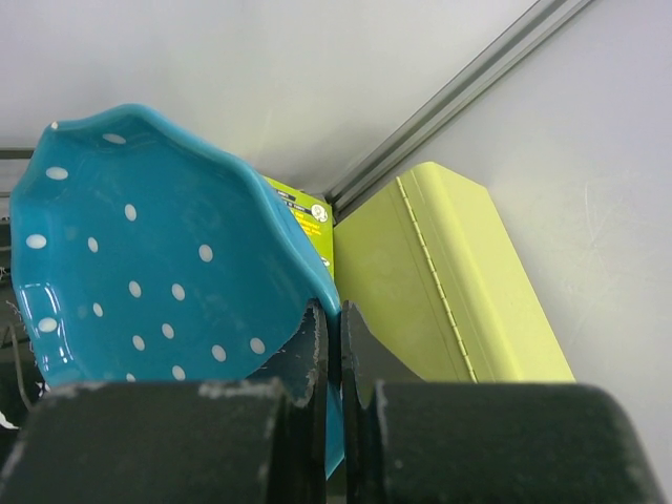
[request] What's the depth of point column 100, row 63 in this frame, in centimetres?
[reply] 24.4 cm.
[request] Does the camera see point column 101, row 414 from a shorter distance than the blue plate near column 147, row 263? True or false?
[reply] True.
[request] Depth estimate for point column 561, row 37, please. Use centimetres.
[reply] 39.8 cm.
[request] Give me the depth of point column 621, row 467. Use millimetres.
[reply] 30 mm.
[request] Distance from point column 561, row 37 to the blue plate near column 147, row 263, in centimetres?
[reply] 43.0 cm.
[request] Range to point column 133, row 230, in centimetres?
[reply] 18.4 cm.
